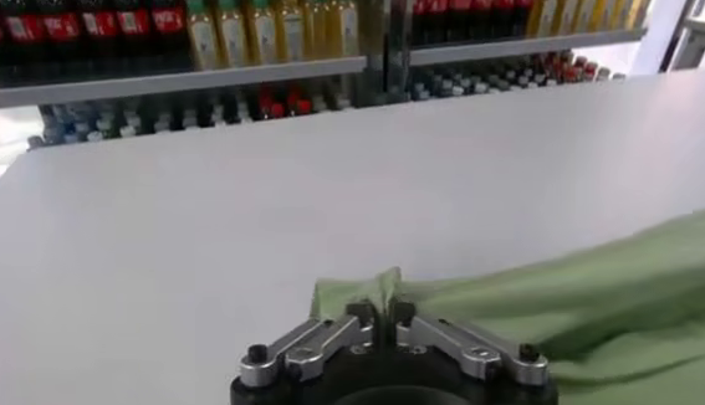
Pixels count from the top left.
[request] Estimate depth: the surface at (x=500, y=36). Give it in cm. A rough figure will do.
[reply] 122 centimetres
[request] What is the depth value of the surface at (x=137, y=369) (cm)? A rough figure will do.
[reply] 26 centimetres
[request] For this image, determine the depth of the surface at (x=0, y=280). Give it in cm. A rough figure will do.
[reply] 32 centimetres
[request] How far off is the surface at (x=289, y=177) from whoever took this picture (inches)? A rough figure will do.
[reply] 18 inches
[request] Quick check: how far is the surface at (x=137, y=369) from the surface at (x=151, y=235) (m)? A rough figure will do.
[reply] 0.14 metres
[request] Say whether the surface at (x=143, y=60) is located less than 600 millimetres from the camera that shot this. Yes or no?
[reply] no
